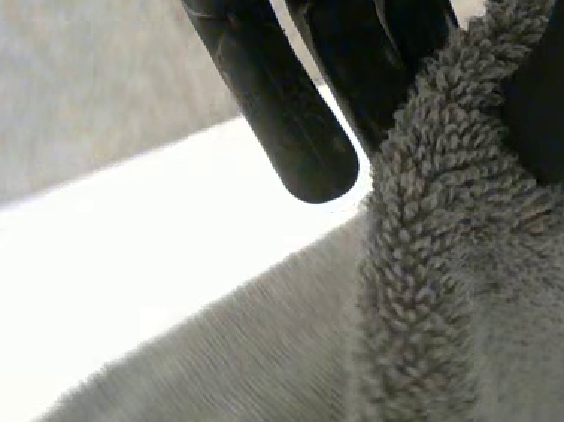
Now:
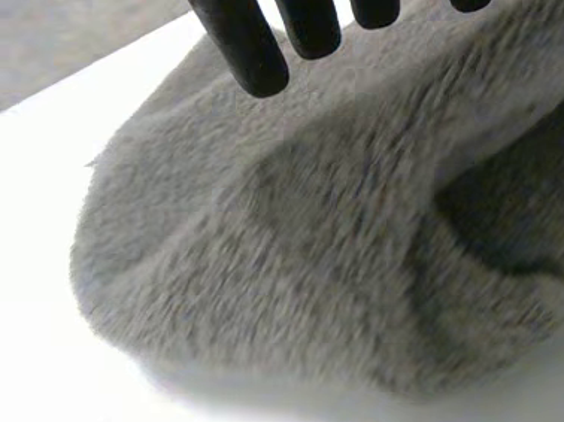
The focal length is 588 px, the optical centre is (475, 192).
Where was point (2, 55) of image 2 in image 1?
out of view
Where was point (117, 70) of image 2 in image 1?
out of view
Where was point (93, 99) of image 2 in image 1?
out of view
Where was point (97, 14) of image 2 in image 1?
out of view
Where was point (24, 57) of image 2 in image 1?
out of view
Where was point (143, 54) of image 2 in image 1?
out of view
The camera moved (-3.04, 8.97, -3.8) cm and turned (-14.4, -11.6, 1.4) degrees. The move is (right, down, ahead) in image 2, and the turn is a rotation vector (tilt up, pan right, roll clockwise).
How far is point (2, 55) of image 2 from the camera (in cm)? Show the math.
Same point in image 1: out of view, so can't triangulate
Estimated depth ≈ 60.5 cm
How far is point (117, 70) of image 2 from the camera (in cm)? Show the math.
Same point in image 1: out of view, so can't triangulate
Estimated depth ≈ 60.0 cm
